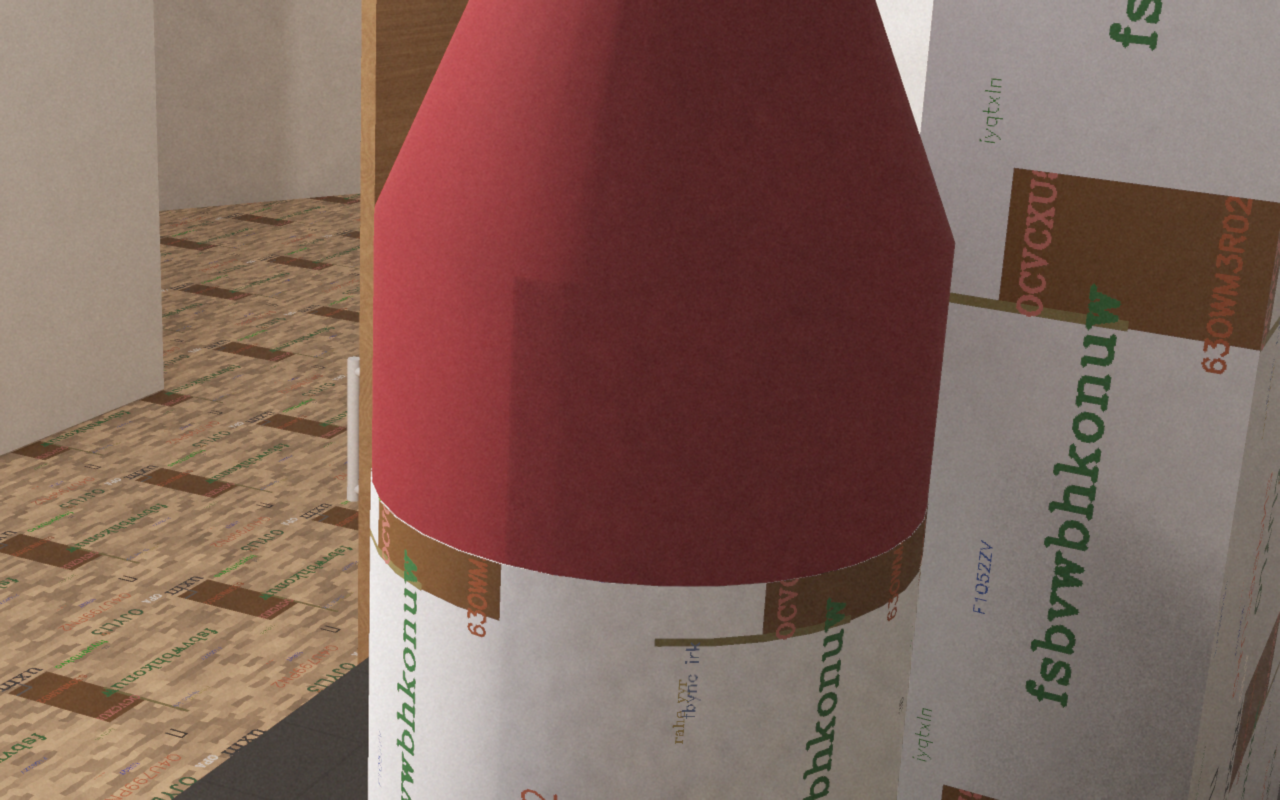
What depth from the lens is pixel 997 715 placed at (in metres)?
0.291

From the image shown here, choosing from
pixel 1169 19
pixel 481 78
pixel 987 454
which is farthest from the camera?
pixel 987 454

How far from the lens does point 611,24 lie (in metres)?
0.211

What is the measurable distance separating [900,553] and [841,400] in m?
0.028

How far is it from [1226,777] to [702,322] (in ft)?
0.578

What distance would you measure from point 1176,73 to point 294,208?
378.6cm

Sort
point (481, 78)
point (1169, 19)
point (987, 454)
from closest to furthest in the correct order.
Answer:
point (481, 78)
point (1169, 19)
point (987, 454)

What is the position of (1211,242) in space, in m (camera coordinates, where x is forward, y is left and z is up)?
(0.258, -0.080, 0.022)

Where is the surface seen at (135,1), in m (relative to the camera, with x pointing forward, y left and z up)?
(2.499, 0.684, 0.540)

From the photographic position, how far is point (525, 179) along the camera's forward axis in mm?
212

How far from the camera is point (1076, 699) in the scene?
0.284 meters

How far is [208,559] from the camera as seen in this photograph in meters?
2.125

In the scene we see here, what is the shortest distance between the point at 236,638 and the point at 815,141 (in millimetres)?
1797

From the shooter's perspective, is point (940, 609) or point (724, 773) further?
point (940, 609)

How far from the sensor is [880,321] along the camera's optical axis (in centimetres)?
21.8

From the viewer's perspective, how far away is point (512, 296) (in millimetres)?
212

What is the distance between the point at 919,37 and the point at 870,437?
416mm

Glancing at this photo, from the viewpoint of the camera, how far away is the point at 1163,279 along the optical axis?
262 millimetres

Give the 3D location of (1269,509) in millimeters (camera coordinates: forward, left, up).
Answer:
(314, -107, -19)

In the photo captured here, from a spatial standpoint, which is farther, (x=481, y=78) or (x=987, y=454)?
(x=987, y=454)

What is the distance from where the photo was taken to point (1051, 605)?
0.926 feet

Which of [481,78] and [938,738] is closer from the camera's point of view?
[481,78]
